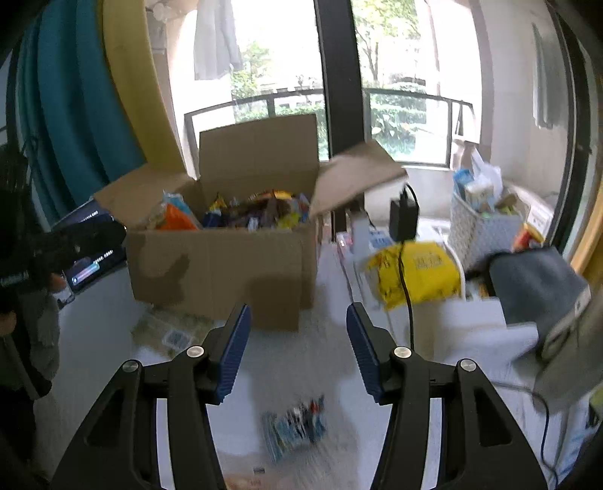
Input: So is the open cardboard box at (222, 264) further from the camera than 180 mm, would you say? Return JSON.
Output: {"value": true}
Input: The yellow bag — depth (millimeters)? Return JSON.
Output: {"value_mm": 244}
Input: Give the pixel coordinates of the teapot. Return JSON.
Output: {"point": null}
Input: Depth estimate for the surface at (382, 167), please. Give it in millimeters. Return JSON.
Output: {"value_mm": 248}
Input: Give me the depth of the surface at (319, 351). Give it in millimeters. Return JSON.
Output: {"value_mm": 251}
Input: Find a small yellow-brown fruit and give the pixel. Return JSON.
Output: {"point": null}
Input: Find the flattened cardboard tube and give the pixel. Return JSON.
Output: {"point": null}
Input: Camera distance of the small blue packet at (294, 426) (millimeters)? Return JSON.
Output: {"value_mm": 153}
